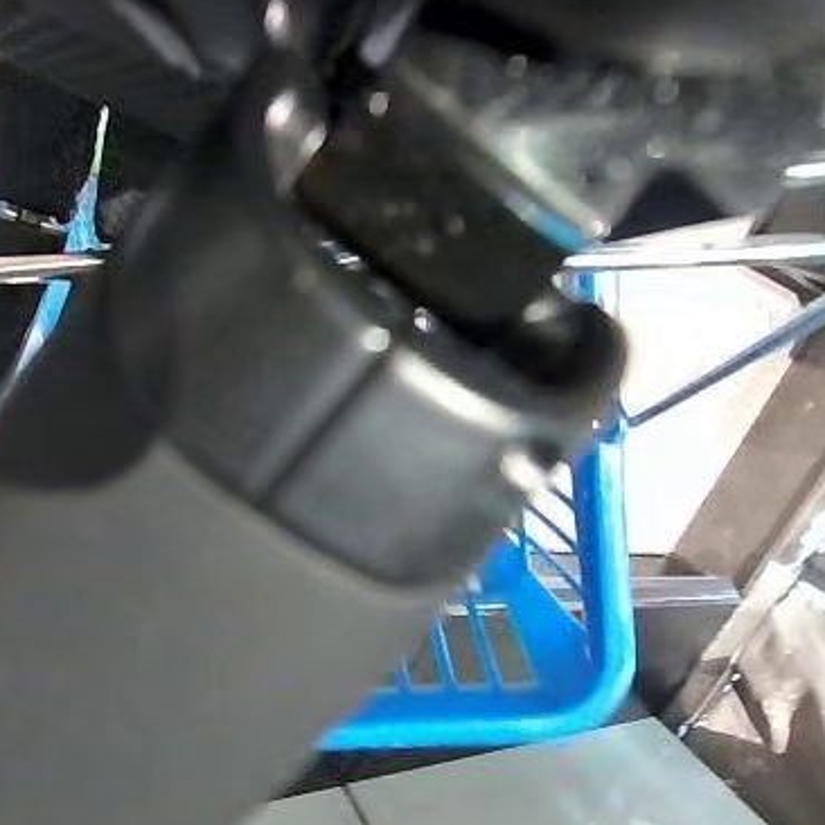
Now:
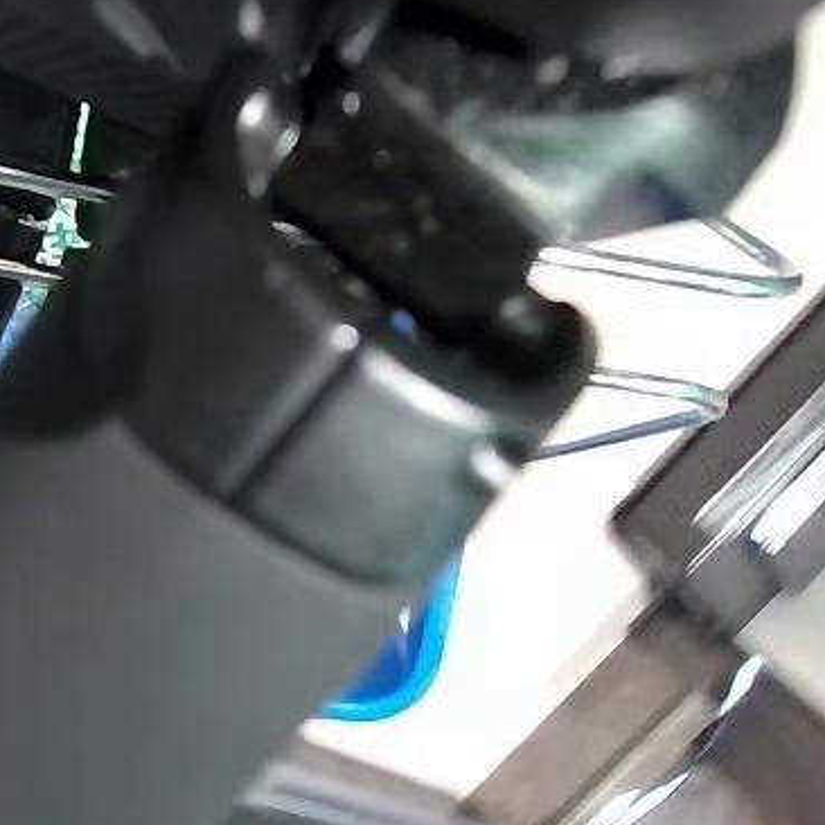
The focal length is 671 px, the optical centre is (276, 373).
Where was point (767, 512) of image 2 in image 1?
out of view
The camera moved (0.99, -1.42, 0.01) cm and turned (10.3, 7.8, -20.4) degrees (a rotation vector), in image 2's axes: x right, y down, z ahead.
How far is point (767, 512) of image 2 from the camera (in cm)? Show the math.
In image 1: out of view, so can't triangulate
Depth by eye ≈ 101.2 cm
